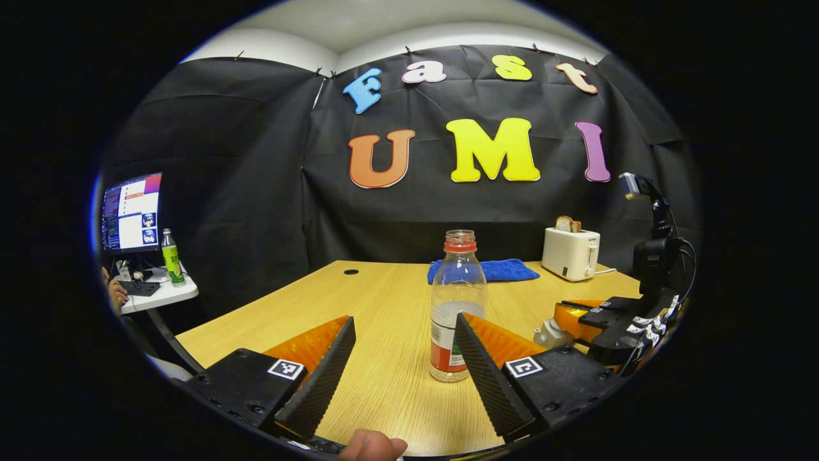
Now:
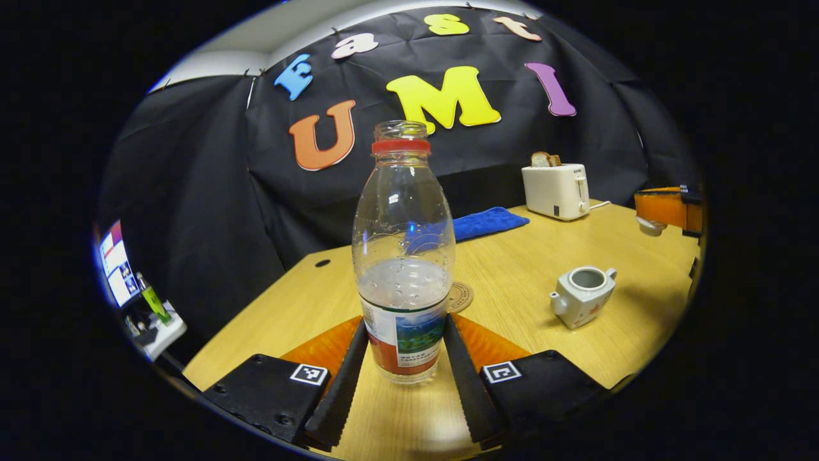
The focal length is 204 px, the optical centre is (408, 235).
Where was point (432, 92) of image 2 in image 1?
[485, 140]
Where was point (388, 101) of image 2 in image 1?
[444, 140]
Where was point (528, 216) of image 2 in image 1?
[540, 271]
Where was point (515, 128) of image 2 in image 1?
[550, 189]
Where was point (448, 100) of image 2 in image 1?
[497, 151]
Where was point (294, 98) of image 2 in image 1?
[359, 113]
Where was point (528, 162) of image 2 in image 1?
[553, 224]
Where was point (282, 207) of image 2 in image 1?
[324, 211]
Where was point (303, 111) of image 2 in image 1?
[365, 127]
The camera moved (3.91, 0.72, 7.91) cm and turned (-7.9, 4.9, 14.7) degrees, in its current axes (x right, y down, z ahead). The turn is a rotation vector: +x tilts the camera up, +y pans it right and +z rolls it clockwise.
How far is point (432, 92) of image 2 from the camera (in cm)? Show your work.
In image 1: (485, 140)
Lens distortion: too large to triangulate
Depth ≈ 51.3 cm
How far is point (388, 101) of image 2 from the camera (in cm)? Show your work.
In image 1: (444, 140)
Lens distortion: too large to triangulate
Depth ≈ 55.5 cm
